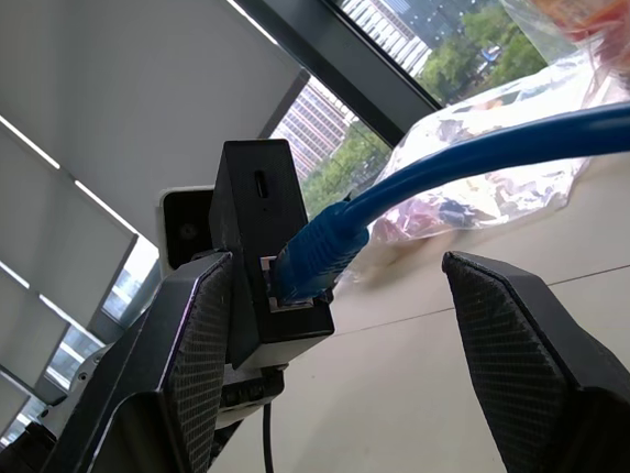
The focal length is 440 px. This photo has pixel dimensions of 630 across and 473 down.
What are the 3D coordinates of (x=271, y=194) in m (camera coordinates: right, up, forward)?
(-0.012, 0.012, 0.121)

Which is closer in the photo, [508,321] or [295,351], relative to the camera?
[508,321]

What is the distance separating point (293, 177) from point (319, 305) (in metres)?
0.04

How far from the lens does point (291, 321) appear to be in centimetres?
11.0

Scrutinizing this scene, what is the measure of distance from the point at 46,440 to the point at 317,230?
0.736ft

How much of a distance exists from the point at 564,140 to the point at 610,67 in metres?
0.35

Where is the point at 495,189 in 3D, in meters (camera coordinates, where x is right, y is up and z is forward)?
(0.184, 0.048, 0.447)

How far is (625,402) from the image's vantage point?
57 millimetres

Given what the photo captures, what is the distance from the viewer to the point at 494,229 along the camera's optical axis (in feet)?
1.41

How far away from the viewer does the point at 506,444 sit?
76mm

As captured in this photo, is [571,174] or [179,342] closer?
[179,342]

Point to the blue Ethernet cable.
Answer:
(430, 172)

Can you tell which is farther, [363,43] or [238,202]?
[363,43]

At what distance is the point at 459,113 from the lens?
549 mm

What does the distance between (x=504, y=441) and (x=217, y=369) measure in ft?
0.18

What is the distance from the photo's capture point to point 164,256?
7.69 inches

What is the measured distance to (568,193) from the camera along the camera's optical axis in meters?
0.38

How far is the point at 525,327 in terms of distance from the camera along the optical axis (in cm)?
6.9
